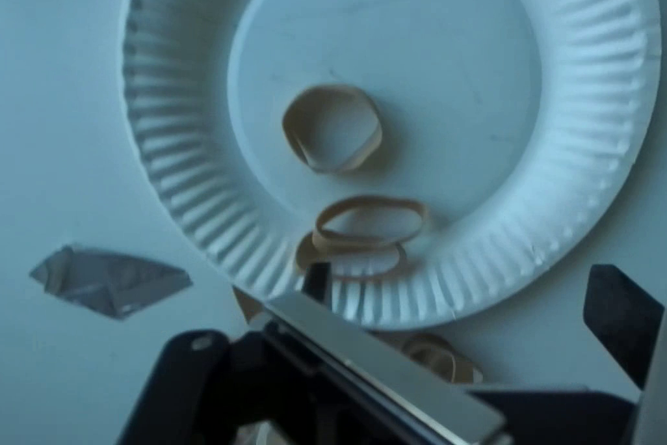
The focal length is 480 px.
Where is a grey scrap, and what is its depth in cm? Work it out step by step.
Location: (112, 281)
Edge pixels: (32, 269), (170, 296)
Span in pixels = √((170 − 32)² + (296 − 269)²) = 141 px
Real span ≈ 6.7 cm
Depth = focal length × real span / span in pixels = 480 × 6.7 / 141 = 22.8 cm
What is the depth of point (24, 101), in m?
0.212
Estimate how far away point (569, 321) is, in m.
0.255
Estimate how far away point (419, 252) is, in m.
0.241
